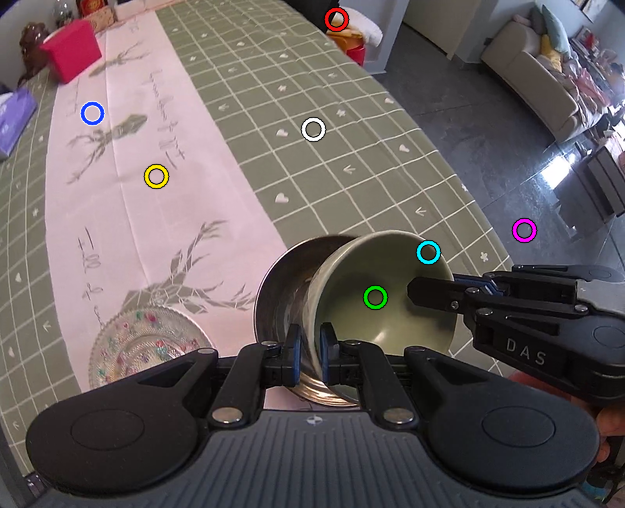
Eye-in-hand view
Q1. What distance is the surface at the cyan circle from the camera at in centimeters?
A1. 15.5 centimetres

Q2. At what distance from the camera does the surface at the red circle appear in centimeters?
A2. 72.9 centimetres

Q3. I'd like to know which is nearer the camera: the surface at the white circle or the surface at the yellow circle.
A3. the surface at the yellow circle

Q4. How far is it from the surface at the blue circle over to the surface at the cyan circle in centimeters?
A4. 56.1 centimetres

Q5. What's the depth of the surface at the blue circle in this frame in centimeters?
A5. 35.6 centimetres

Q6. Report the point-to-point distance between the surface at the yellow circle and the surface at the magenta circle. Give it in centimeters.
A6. 168.3 centimetres

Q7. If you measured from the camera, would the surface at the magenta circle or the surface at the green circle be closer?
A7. the surface at the green circle

